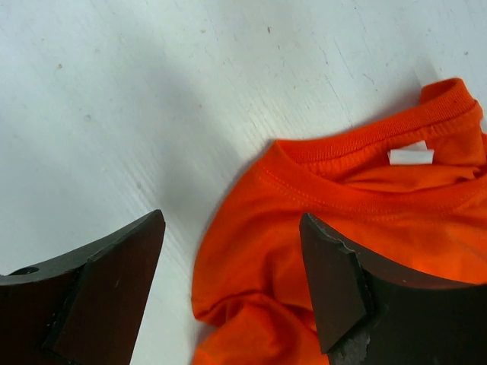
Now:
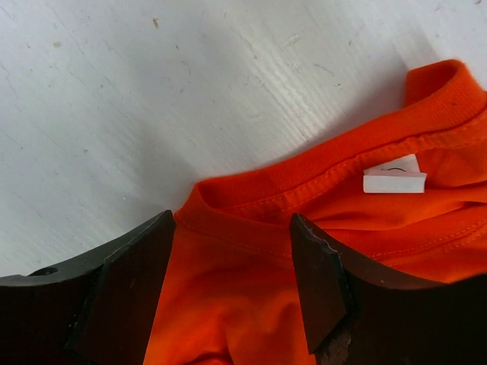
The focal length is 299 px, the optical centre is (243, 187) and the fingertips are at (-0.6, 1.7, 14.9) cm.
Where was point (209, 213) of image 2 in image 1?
[285, 160]
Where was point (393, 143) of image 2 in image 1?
[412, 131]
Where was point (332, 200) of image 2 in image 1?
[366, 168]
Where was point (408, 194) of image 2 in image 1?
[421, 165]
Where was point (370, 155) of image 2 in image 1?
[394, 139]
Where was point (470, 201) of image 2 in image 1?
[461, 176]
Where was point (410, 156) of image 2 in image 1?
[422, 142]
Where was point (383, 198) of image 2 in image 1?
[402, 169]
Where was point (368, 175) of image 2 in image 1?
[393, 151]
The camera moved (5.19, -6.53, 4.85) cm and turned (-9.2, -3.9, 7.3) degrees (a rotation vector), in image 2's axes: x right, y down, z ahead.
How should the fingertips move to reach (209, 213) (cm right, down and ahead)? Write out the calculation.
In image 1: (285, 160)
Lens distortion: small
Without the rotation = (285, 160) rotated by (9.2, 3.9, -7.3) degrees = (300, 103)
Parallax in y = 103 - 213 = -110 px
Pixels from centre = 103 - 187 = -84 px
Depth = (focal length × move down - pixels from centre × move ahead) / parallax = (299 × (-6.53) - (-84) × 4.85) / (-110) = (-1952.47 - (-407.4)) / (-110) = -1545.07 / (-110) = 14.0 cm
Right of the camera = (x - centre x) × depth / focal length = (209 - 243) × 14.0 / 299 = -1.6 cm
Down from the camera = (y - centre y) × depth / focal length = (213 - 187) × 14.0 / 299 = 1.2 cm
From the fingertips = (right, down, depth) - fingertips = (-1.6, 1.2, 14.0) - (-0.6, 1.7, 14.9) = (-1.0, -0.5, -0.9) cm
Is that point where the fingertips would close? yes
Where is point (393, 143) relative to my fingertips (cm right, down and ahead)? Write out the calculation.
In image 1: (412, 131)
Lens distortion: small
Without the rotation = (412, 131) rotated by (9.2, 3.9, -7.3) degrees = (437, 51)
Parallax in y = 51 - 143 = -92 px
Pixels from centre = 51 - 187 = -136 px
Depth = (focal length × move down - pixels from centre × move ahead) / parallax = (299 × (-6.53) - (-136) × 4.85) / (-92) = (-1952.47 - (-659.6)) / (-92) = -1292.87 / (-92) = 14.1 cm
Right of the camera = (x - centre x) × depth / focal length = (393 - 243) × 14.1 / 299 = 7.1 cm
Down from the camera = (y - centre y) × depth / focal length = (143 - 187) × 14.1 / 299 = -2.1 cm
From the fingertips = (right, down, depth) - fingertips = (7.1, -2.1, 14.1) - (-0.6, 1.7, 14.9) = (7.7, -3.8, -0.8) cm
Is that point where the fingertips would close? no
